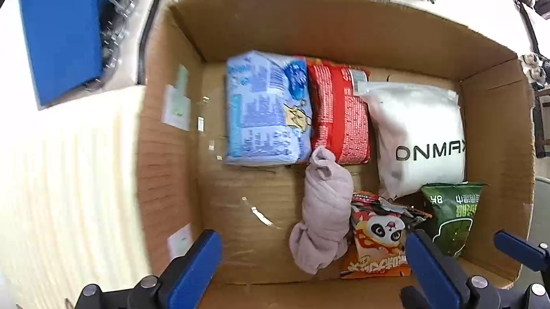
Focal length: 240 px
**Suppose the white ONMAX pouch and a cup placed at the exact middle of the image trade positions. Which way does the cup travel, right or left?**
right

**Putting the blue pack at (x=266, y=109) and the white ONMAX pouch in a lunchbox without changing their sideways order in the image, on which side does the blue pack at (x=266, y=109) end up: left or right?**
left

